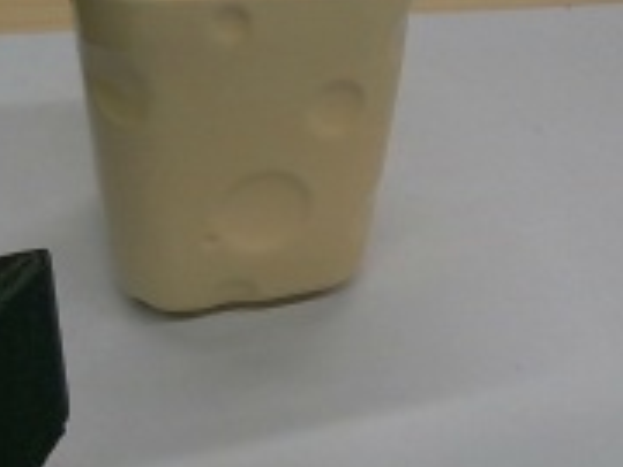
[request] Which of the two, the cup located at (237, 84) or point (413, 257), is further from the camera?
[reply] point (413, 257)
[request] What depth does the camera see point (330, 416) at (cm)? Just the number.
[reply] 22.0
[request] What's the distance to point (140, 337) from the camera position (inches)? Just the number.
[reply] 9.3
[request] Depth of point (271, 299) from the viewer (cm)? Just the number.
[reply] 25.2
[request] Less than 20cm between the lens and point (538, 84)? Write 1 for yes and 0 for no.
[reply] 0
